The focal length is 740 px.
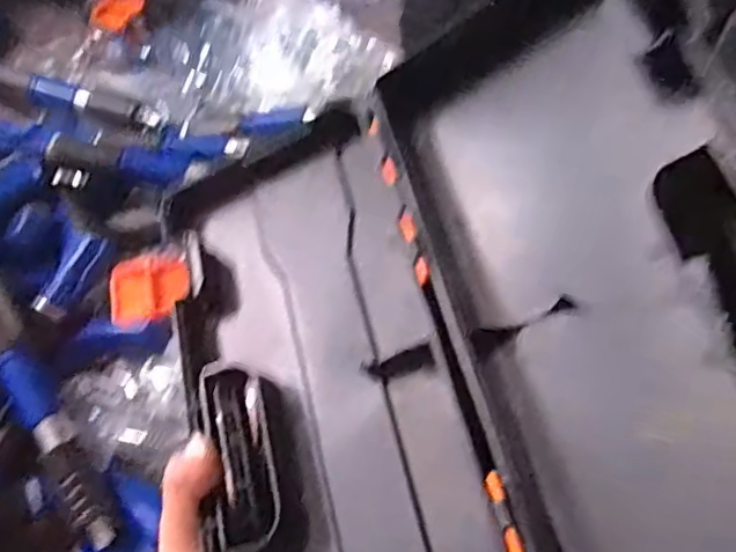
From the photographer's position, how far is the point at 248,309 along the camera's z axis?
40.9 cm

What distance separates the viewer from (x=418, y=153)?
1.360 ft

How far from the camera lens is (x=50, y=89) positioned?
73.9 cm

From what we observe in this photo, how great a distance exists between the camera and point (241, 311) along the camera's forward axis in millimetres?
410

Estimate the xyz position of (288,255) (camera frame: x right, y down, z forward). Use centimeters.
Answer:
(-4.5, -1.2, 41.0)

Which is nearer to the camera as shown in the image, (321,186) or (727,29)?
(321,186)

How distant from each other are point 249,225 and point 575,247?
0.233 metres

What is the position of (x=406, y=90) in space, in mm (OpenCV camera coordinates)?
(20, -101, 409)

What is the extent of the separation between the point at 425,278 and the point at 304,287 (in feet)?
0.267

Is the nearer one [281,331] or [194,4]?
[281,331]

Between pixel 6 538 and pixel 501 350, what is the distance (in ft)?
1.388

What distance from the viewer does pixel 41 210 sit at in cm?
60.9

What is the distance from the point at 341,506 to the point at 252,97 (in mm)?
513

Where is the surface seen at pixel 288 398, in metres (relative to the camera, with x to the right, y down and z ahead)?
(-0.041, 0.063, 0.376)

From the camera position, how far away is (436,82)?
1.333 ft

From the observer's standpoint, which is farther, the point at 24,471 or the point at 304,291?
the point at 24,471

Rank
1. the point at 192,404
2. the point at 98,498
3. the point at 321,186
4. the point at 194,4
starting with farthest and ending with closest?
the point at 194,4 > the point at 98,498 > the point at 321,186 > the point at 192,404

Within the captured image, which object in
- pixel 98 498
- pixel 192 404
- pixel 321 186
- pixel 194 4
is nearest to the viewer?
pixel 192 404

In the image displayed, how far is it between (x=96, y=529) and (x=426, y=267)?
33.8 centimetres

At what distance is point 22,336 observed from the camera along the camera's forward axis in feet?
1.772

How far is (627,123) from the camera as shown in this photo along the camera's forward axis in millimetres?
495

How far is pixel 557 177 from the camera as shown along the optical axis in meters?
0.530

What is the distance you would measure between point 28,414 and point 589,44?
18.87 inches
